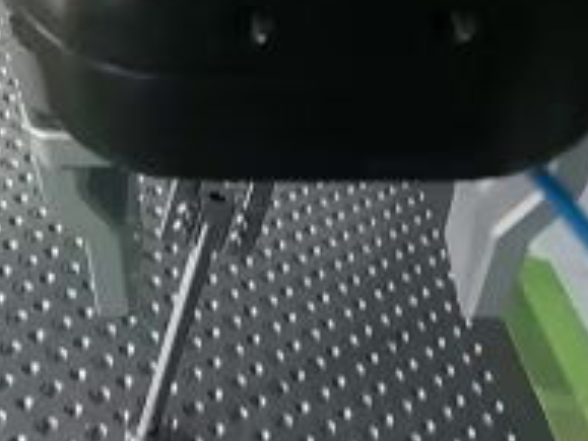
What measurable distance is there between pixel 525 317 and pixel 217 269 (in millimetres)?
174

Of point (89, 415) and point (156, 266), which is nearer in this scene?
point (89, 415)

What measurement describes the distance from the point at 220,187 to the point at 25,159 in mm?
238

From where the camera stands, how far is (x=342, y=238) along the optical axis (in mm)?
529

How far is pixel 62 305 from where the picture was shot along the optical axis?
415 mm

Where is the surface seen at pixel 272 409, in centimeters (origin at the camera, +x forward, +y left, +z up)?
(40.3, 0.9, -8.3)

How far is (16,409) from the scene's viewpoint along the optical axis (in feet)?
1.182

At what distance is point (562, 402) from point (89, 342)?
23.5 cm

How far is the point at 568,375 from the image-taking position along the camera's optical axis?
0.486 metres

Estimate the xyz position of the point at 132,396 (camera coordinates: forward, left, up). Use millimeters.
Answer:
(384, 68, -74)

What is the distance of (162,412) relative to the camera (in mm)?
357

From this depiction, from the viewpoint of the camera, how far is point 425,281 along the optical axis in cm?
51.8

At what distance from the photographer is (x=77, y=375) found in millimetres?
387

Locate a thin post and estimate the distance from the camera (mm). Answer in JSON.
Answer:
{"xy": [175, 329], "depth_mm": 331}

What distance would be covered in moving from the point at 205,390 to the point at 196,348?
0.028m

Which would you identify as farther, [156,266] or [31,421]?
[156,266]

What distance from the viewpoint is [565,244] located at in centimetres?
60.0

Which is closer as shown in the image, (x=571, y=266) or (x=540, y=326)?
(x=540, y=326)
